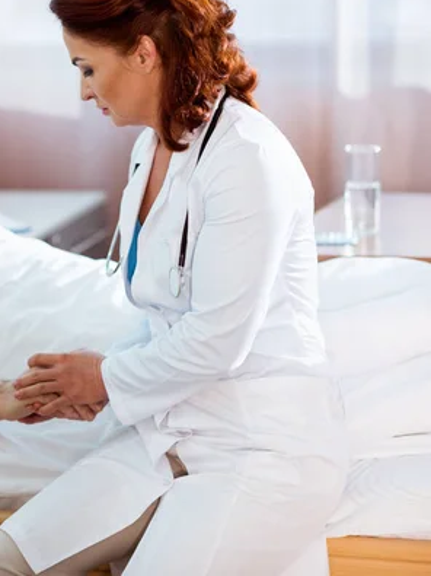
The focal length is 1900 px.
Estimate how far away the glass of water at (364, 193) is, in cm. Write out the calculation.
Endpoints: (358, 144), (358, 242)
Physical size ≈ 23.5 cm
Size in pixels = 242 − 144 = 98 px
Depth = focal length × physical size / size in pixels = 1900 × 23.5 / 98 = 455.6 cm
